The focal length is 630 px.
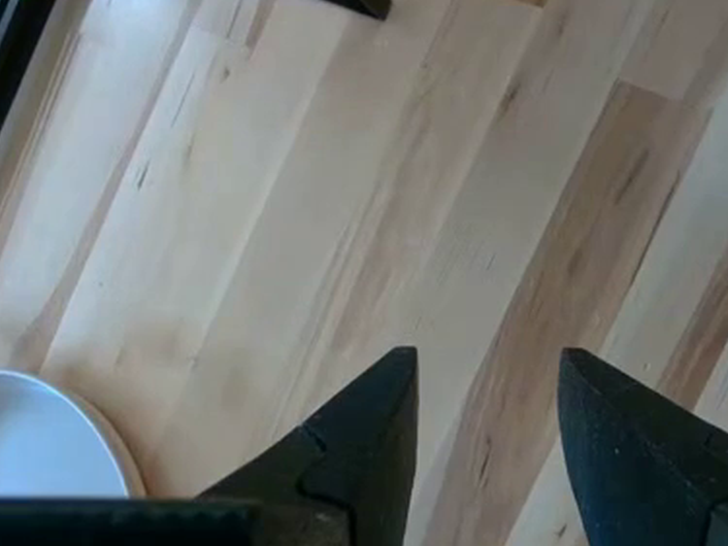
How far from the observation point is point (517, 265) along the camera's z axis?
11.00 inches

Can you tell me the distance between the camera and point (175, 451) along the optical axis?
0.340 m

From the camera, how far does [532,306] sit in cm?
27.5

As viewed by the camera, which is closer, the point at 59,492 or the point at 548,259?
the point at 548,259

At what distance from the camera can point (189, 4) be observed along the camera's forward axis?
0.356 m

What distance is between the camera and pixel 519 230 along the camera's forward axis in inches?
11.02

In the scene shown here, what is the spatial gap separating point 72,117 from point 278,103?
0.132 meters

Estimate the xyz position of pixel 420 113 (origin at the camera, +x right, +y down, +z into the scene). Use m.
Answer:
(0.028, -0.077, 0.302)

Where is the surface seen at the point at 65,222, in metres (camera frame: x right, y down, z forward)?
(-0.168, -0.029, 0.377)

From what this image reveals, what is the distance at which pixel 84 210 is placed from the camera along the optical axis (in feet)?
1.224

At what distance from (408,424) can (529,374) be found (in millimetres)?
200

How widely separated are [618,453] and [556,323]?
20.2 centimetres

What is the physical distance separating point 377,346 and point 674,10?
203mm

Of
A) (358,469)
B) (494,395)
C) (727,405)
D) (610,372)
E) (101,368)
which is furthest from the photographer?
(101,368)

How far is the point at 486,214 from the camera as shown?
286mm

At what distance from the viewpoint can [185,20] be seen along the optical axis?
1.170ft

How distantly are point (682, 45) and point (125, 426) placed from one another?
13.18 inches

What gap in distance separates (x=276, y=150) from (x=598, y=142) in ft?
0.525

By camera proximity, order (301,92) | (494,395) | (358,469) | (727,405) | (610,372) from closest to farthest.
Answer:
(358,469) → (610,372) → (727,405) → (494,395) → (301,92)

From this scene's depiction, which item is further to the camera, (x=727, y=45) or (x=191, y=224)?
(x=191, y=224)

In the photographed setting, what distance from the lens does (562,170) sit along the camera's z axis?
274mm

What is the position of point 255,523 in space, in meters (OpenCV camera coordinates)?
(-0.006, 0.014, 0.036)

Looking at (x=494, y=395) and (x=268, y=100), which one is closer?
(x=494, y=395)
